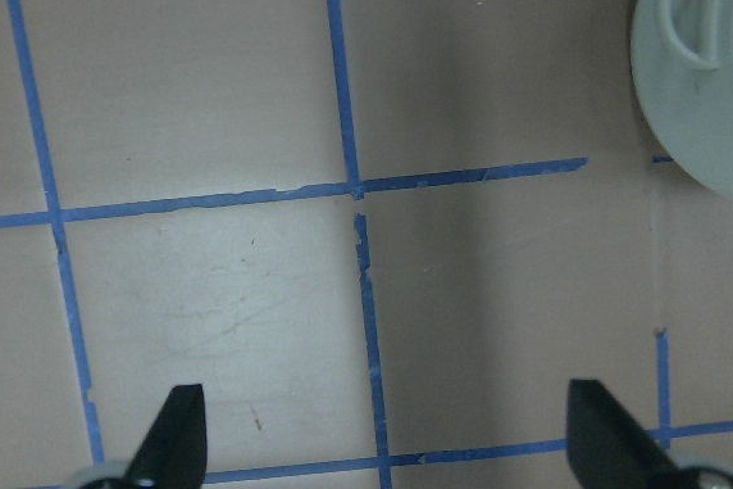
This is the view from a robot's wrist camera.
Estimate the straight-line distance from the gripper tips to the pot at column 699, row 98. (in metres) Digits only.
0.358
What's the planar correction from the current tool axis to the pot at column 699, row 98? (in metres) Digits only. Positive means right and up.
(0.236, 0.089)
